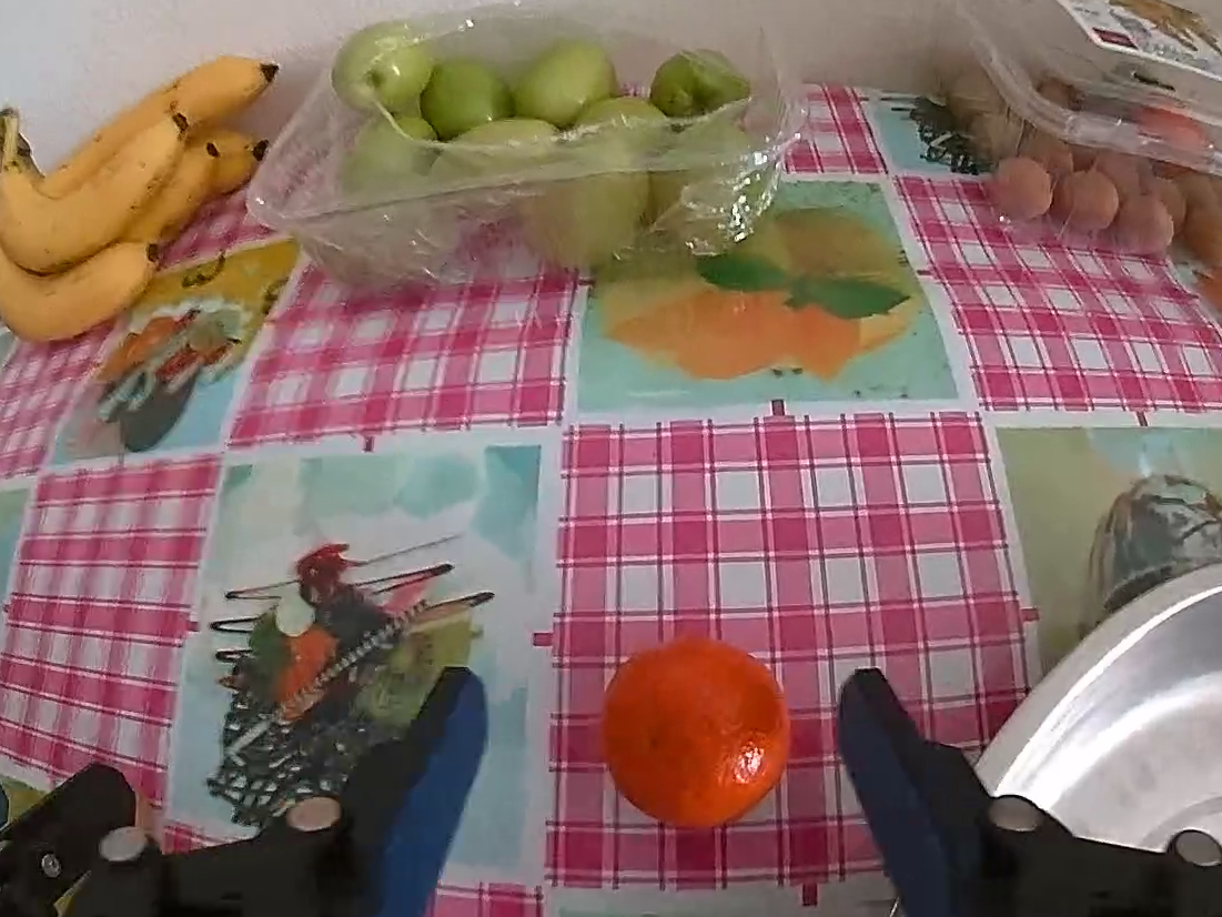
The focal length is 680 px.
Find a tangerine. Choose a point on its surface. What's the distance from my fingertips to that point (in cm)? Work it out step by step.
Where the fingertips would meet: pixel (661, 692), depth ≈ 12.9 cm
Tangerine: pixel (693, 712), depth ≈ 12.4 cm
Ahead = object depth − fingertip depth = 12.4 − 12.9 = -0.5 cm
Right of the fingertips ≈ 0.6 cm
Down from the fingertips ≈ 0.2 cm
Straight-line distance = √(ahead² + right² + down²) = √((-0.5)² + 0.6² + 0.2²) = 0.8 cm
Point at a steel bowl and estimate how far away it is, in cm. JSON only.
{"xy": [1173, 702], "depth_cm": 13.8}
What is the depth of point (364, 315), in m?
0.226
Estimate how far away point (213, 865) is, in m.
0.064
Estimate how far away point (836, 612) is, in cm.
16.4
